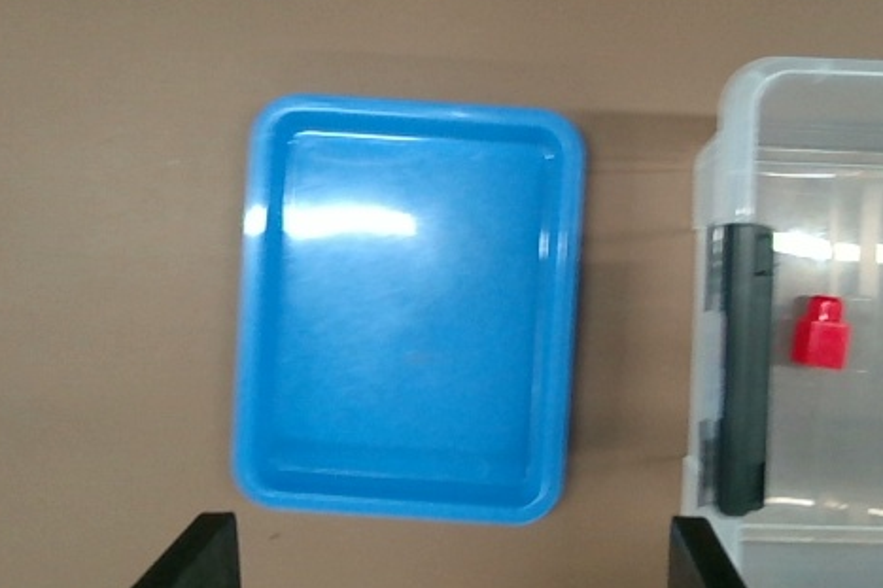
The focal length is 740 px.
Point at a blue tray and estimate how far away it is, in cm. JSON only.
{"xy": [411, 244], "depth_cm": 60.8}
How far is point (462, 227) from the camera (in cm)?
60.8
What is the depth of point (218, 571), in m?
0.141
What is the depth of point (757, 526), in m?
0.612
